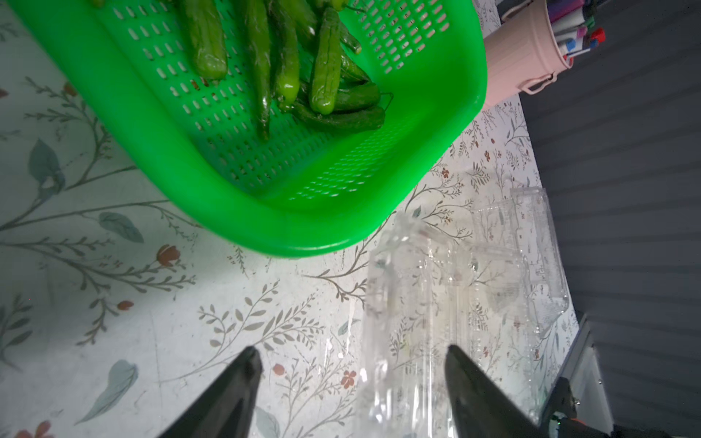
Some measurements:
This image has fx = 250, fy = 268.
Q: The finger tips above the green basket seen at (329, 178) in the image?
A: No.
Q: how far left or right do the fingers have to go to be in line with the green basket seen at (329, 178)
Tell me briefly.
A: For the green basket seen at (329, 178): 1.4 centimeters left.
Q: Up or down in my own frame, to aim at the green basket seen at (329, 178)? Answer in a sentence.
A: Head up to aim at the green basket seen at (329, 178).
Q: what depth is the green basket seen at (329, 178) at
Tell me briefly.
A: Roughly 17.9 centimeters from the viewpoint.
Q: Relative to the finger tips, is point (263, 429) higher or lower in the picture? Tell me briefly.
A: Point (263, 429) is lower in the picture.
